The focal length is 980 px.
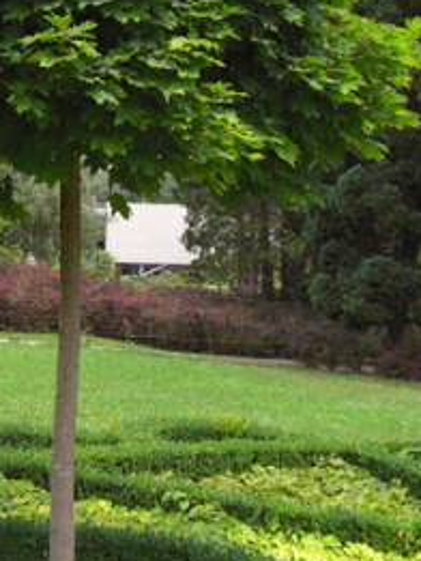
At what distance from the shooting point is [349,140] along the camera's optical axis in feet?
13.6

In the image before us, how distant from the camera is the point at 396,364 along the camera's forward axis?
18.6 m

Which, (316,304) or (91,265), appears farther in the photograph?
(91,265)

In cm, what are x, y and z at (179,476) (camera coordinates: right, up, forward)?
(-24, -144, 738)

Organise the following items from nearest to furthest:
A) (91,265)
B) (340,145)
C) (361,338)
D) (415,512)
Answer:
1. (340,145)
2. (415,512)
3. (361,338)
4. (91,265)

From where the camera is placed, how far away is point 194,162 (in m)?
3.48

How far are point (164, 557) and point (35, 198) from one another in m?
27.8

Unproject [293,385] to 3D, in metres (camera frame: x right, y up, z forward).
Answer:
(1.29, -1.64, 15.68)

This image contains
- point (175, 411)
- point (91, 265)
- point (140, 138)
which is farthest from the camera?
point (91, 265)

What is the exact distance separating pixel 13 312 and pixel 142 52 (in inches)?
726

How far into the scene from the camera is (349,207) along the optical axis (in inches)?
747

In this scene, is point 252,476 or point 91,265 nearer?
point 252,476

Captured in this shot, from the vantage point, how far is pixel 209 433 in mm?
8623

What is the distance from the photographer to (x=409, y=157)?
63.6ft

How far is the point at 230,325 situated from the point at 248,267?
17.2 feet

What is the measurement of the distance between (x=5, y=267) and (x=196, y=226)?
5.24 meters

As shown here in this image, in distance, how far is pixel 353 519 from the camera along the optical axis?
5.88 m

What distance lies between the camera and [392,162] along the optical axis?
19.6 metres

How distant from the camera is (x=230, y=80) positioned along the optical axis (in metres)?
3.87

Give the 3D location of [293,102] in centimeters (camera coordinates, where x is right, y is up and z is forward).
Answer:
(32, 70, 385)

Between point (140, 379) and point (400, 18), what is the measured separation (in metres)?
9.50

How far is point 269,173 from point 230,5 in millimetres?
752

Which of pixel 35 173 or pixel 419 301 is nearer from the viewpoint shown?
pixel 35 173
